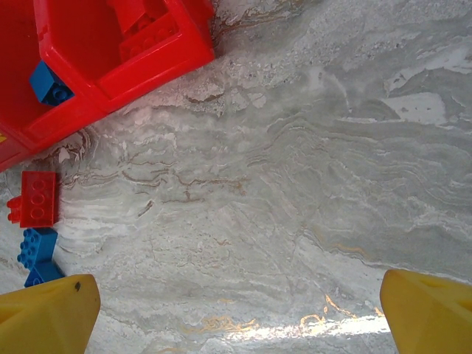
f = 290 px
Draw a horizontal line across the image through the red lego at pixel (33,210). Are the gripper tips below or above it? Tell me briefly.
In the image, the gripper tips are below the red lego at pixel (33,210).
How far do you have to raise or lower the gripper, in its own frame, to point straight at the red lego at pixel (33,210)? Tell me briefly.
You'd move 10.1 centimetres down.
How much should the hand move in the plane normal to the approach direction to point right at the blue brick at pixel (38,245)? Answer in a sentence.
It's 22.9 centimetres to the left and 13.9 centimetres down in the gripper's frame.
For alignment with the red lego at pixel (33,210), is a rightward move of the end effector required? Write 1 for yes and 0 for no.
0
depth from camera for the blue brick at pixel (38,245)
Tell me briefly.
It's about 32.8 centimetres away.
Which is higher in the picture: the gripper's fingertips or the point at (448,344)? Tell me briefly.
In the picture, the gripper's fingertips appear higher than the point at (448,344).
